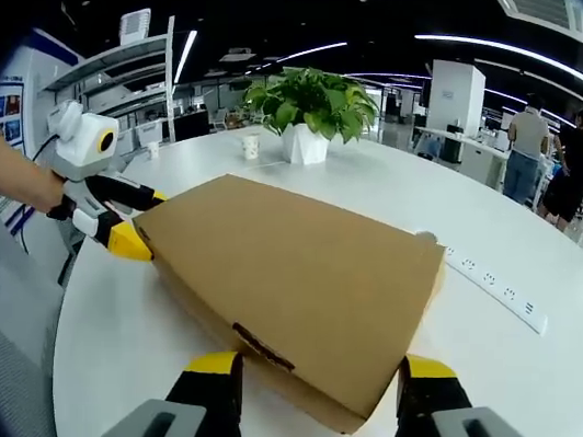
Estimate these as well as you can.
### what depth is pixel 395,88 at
509.7 centimetres

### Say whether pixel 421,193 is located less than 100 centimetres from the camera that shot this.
Yep

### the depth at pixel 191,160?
85.0 centimetres

